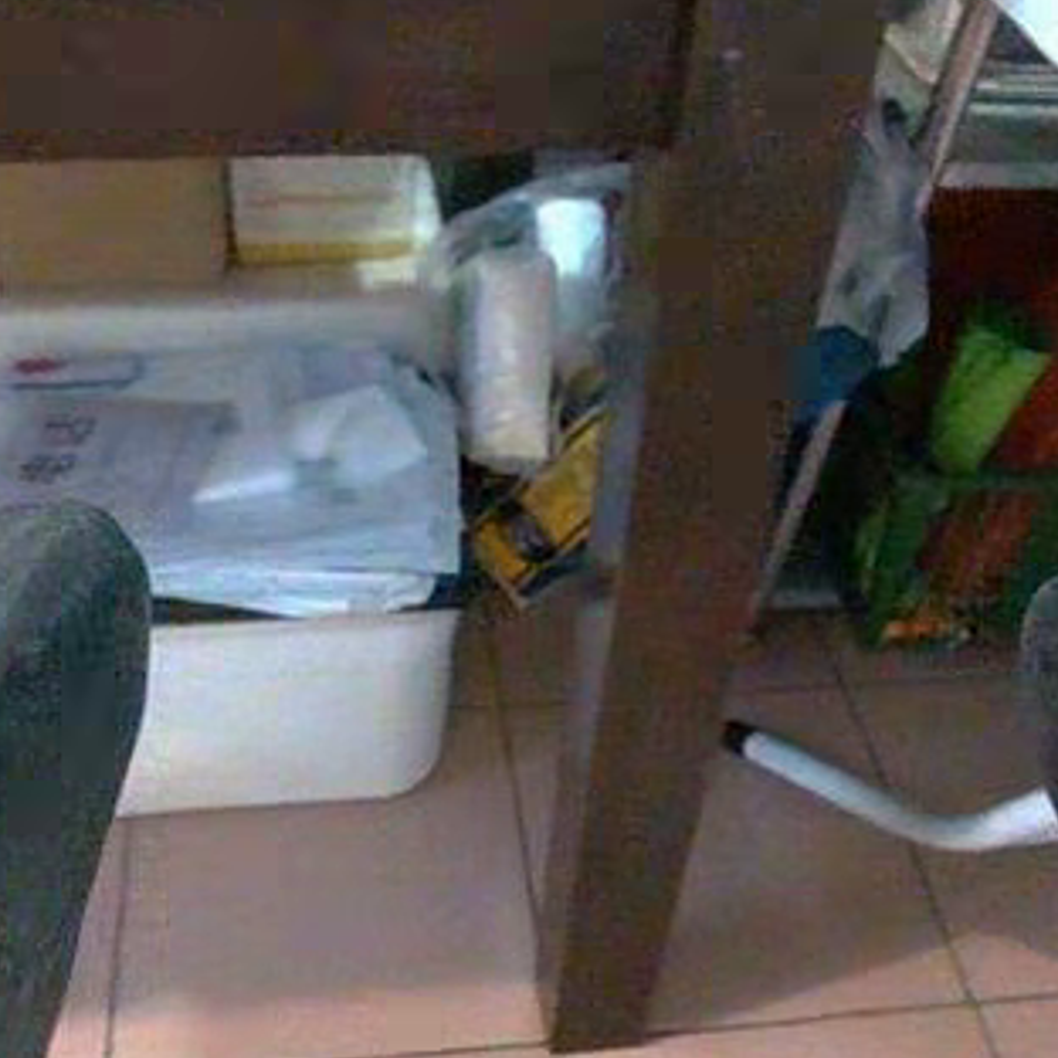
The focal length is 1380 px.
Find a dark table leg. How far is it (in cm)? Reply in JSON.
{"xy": [740, 205], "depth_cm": 44.6}
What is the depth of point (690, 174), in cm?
43.8
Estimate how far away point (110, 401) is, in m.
0.874
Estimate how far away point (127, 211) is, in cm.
90.1
